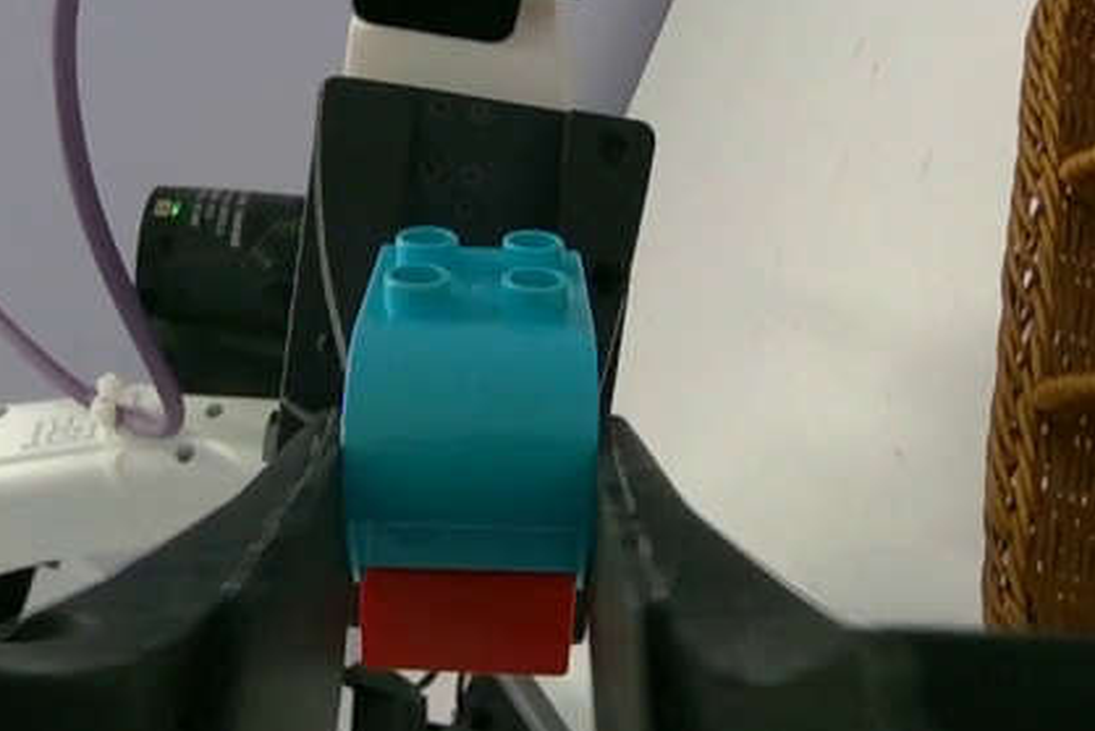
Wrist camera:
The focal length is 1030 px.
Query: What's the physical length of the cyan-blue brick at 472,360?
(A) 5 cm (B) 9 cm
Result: (A)
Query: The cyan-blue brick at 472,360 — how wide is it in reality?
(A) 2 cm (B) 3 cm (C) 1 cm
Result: (B)
